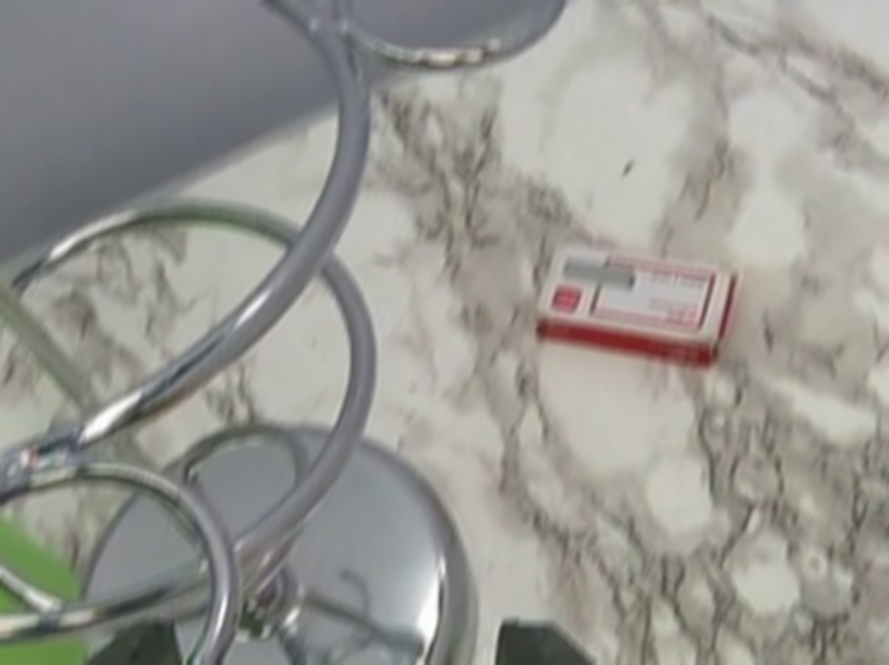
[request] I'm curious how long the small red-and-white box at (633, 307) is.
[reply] 7.0 centimeters or so.
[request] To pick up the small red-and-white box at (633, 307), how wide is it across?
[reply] I'd say 3.7 centimeters.
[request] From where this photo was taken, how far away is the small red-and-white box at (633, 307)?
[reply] About 44.0 centimeters from the camera.
